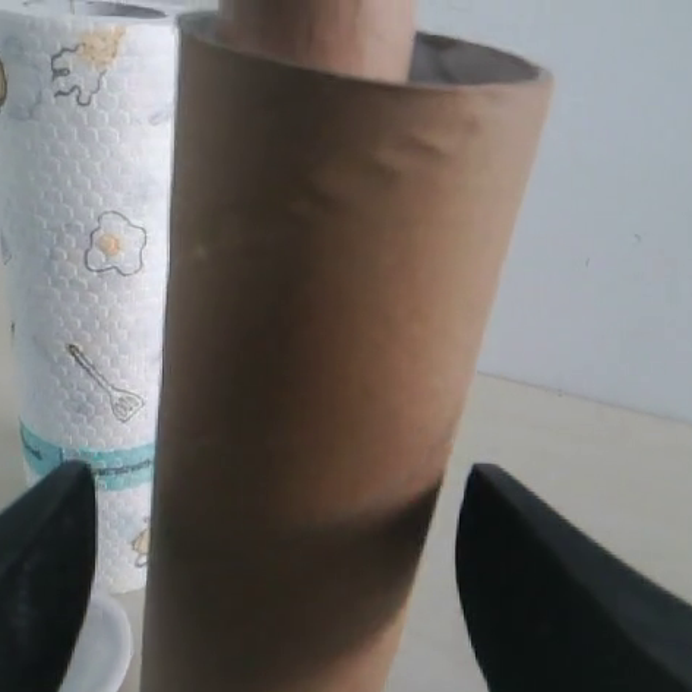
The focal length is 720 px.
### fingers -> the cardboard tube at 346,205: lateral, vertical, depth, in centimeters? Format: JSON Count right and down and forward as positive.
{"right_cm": 0.7, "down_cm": -5.6, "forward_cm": -2.2}

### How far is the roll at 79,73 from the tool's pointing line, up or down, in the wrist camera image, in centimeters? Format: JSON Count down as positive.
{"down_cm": -6.5}

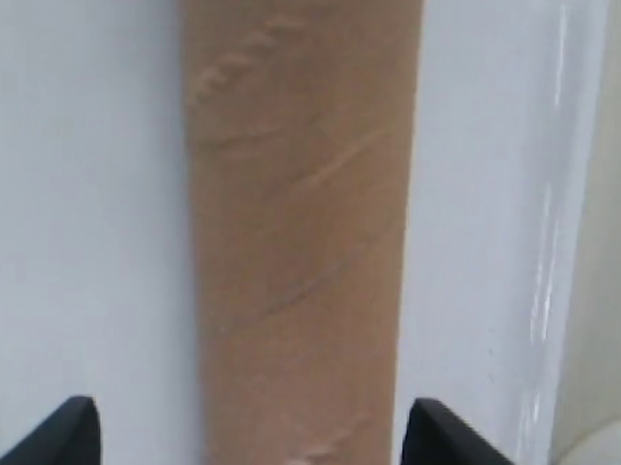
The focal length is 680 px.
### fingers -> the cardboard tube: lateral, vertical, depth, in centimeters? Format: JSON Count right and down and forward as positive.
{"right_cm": 0.9, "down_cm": -6.5, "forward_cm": 4.0}

